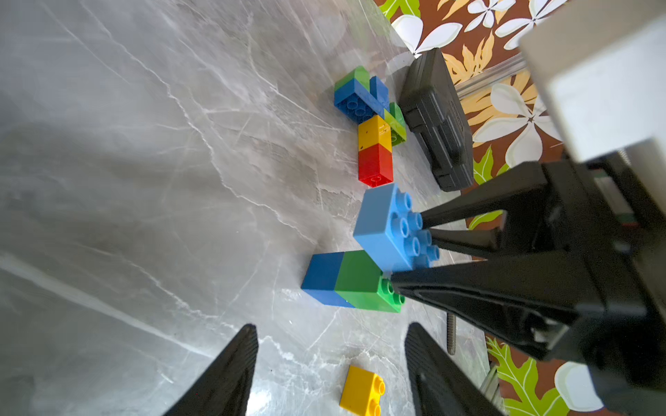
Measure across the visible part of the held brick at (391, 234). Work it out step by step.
Actual size ≈ 4.7 cm
Opposite edges: (369, 189), (409, 270)
Apparent size = √((409 − 369)² + (270 − 189)²) = 90 px
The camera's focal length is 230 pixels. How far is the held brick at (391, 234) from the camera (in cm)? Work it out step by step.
Distance from the camera = focal length × actual size / apparent size = 230 × 4.7 / 90 = 12.0 cm
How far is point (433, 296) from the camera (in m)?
0.130
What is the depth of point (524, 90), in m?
0.639
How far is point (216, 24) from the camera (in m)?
0.186
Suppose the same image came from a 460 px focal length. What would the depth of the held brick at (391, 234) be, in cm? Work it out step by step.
Distance from the camera = focal length × actual size / apparent size = 460 × 4.7 / 90 = 24.0 cm
